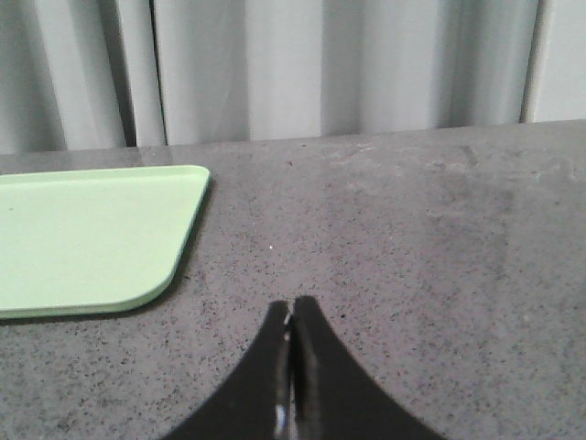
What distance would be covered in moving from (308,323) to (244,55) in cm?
57.8

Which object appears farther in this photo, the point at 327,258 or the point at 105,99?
the point at 105,99

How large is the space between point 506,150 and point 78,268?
1.634ft

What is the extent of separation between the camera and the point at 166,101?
0.648m

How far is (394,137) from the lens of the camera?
0.647m

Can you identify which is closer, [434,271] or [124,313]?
[124,313]

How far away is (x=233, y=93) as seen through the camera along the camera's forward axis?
0.646 metres

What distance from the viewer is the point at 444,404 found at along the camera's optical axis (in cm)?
22.8

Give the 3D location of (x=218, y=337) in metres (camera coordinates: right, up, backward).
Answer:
(-0.045, -0.080, -0.281)

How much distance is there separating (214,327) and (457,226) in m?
0.229

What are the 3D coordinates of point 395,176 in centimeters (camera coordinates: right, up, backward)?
(11.9, 3.7, -51.0)

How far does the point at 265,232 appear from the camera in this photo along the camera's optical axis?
0.403 metres

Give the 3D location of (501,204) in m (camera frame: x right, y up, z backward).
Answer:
(0.200, 0.004, -0.430)

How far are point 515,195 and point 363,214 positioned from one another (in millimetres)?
154

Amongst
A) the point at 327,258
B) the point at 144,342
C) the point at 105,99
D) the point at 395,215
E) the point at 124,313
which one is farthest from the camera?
the point at 105,99

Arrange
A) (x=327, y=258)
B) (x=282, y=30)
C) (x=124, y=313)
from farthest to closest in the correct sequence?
(x=282, y=30), (x=327, y=258), (x=124, y=313)

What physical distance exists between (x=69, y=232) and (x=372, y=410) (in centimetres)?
41.4

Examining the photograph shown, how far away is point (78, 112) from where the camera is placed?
0.654 meters

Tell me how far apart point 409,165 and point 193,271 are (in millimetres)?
304

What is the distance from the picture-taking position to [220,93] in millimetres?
647

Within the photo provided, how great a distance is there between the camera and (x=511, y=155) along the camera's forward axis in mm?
551

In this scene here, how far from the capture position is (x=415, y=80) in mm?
642

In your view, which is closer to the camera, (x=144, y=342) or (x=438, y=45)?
(x=144, y=342)
